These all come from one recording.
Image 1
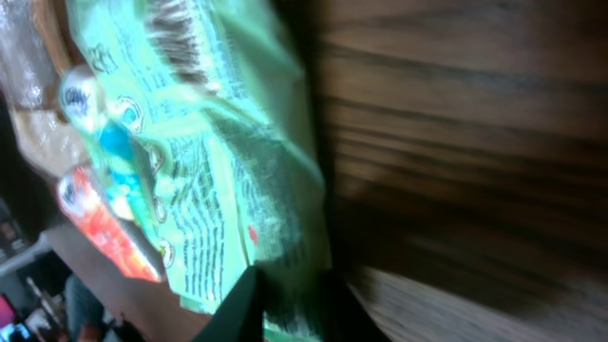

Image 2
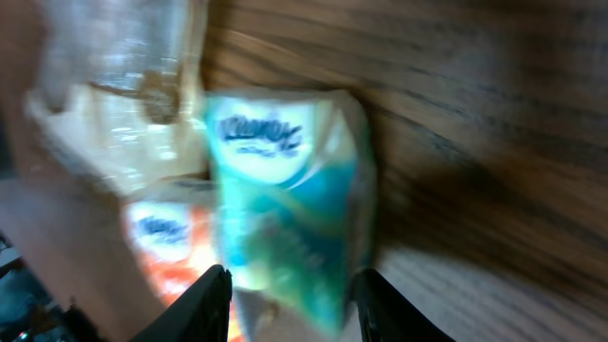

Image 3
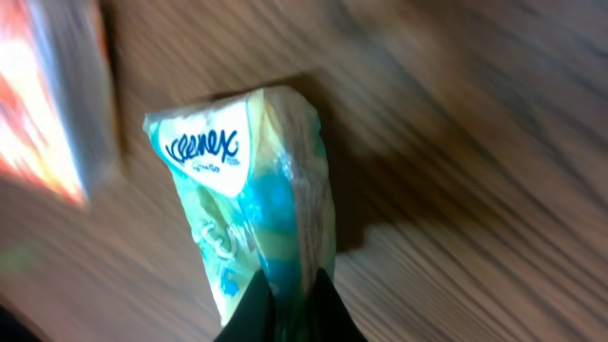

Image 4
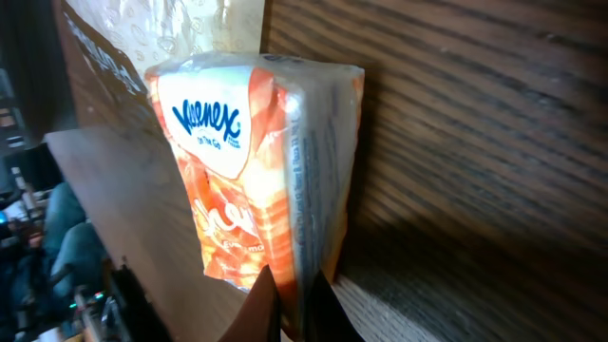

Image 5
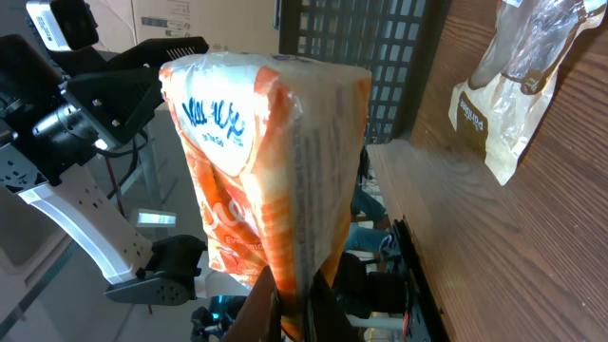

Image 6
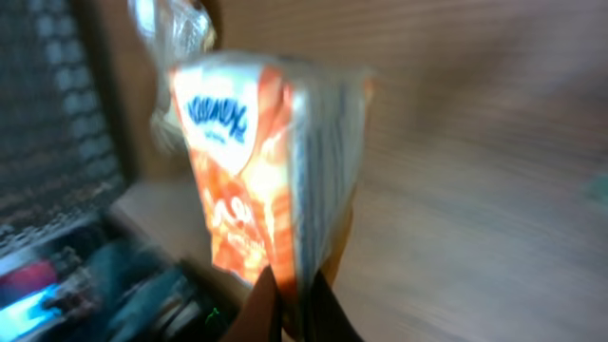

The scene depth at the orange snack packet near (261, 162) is 6.9 cm.
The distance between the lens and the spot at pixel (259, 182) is 7.1 cm.
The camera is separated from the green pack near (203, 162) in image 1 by 9.2 cm.
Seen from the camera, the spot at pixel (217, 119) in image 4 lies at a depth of 6.7 cm.
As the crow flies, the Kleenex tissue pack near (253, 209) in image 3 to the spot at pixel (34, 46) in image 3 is 8.2 cm.
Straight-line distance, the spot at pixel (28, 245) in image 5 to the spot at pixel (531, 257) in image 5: 324.6 cm.
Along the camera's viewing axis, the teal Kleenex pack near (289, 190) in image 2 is 8.7 cm out.
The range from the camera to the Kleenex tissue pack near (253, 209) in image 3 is 7.1 cm.
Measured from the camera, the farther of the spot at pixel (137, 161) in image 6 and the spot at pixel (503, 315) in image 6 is the spot at pixel (137, 161) in image 6.
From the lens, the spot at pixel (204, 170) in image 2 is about 14.7 cm away.
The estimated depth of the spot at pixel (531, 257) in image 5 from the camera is 28.8 cm.
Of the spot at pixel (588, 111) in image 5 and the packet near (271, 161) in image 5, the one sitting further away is the spot at pixel (588, 111) in image 5.
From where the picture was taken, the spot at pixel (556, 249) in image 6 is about 16.8 cm away.
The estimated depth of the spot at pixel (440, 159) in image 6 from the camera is 19.4 cm.
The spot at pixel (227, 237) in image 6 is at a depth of 9.5 cm.
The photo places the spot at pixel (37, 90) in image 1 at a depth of 17.9 cm.
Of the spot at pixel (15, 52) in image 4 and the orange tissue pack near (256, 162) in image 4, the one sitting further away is the spot at pixel (15, 52) in image 4.
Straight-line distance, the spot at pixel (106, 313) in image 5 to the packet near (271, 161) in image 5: 383.5 cm.
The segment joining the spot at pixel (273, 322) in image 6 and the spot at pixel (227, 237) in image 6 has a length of 3.5 cm.
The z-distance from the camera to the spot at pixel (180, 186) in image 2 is 13.0 cm.
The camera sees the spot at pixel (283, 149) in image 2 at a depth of 8.4 cm.
